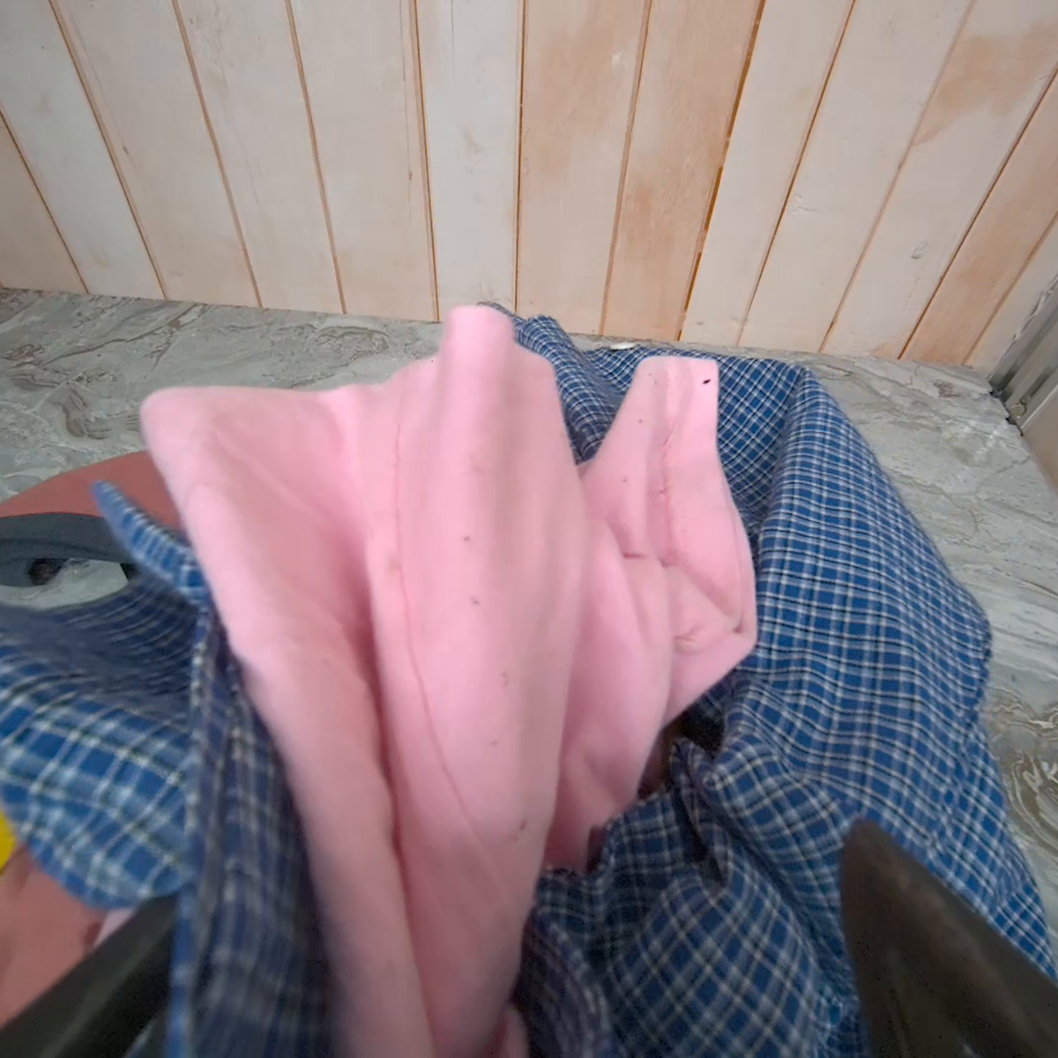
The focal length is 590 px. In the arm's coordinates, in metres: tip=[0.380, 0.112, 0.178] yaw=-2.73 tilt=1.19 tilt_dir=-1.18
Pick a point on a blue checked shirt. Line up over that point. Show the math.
Blue checked shirt: pixel (687, 953)
Spot straight below the gripper: (526, 978)
Error right in the image ≈ 0.032 m
Error up in the image ≈ -0.007 m (as if seen from straight overhead; perspective puts the point's pixel above the landing spot)
Image right, in the arm's axes = (cos(yaw), sin(yaw)) = (cos(-2.73), sin(-2.73)) = (-0.916, -0.400)
Image up, in the arm's axes = (-sin(yaw), cos(yaw)) = (0.400, -0.916)
Move = error right * image right + error up * image up = 0.032 * (-0.916, -0.400) + (-0.007) * (0.400, -0.916) = (-0.032, -0.006) m
Goal = tip + move = (0.380, 0.112) + (-0.032, -0.006) = (0.348, 0.106) m
Length of the move = sqrt((-0.032)^2 + (-0.006)^2) = 0.033 m
Lined up already (within 0.02 m)? 0.033 >= 0.02, so no
